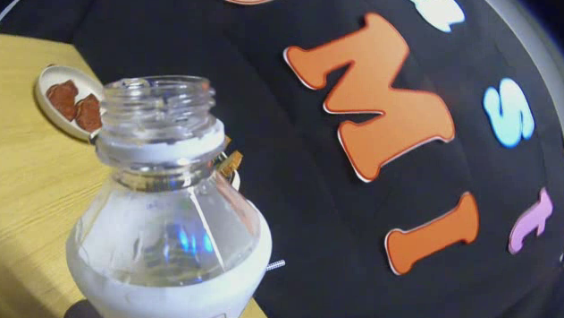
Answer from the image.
- By what amount is the spot at pixel <423, 283> deeper than the uncapped bottle @ <169, 256>?
a: 0.932 m b: 1.484 m c: 0.585 m d: 0.367 m
- c
- Hey, which is nearer the camera, the spot at pixel <281, 232> or the spot at pixel <133, 161>?
a: the spot at pixel <133, 161> b: the spot at pixel <281, 232>
- a
- The spot at pixel <381, 305> is less than 1 m from camera, true?
a: No b: Yes
- b
- What's the z-distance of the spot at pixel <303, 38> from the camera?
a: 0.141 m b: 0.288 m c: 0.587 m
- c
- How far away from the viewer does the spot at pixel <64, 140> sit?
a: 0.823 m b: 0.391 m
- b
- Looking at this photo, what's the depth of the spot at pixel <162, 53>?
a: 0.604 m b: 0.333 m
- a
